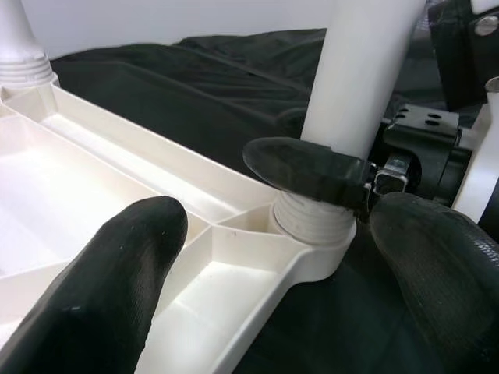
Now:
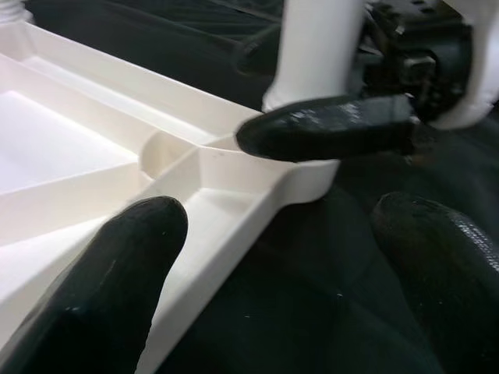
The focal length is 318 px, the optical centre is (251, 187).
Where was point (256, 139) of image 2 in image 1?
moved
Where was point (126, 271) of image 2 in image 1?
on the gripper
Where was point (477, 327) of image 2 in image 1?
on the gripper
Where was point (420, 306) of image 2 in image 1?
on the gripper
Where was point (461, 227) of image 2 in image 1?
on the gripper
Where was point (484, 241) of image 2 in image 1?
on the gripper
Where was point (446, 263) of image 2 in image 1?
on the gripper
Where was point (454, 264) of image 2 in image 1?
on the gripper
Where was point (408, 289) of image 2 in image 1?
on the gripper
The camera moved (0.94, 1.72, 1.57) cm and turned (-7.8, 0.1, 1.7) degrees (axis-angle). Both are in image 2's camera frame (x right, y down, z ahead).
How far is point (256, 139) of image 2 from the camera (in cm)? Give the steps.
Match in image 1: it moved, so can't triangulate
Depth by eye: about 13.0 cm
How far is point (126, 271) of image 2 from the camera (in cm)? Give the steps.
Match in image 1: it moves with the camera, so can't triangulate
Depth by eye: about 6.5 cm
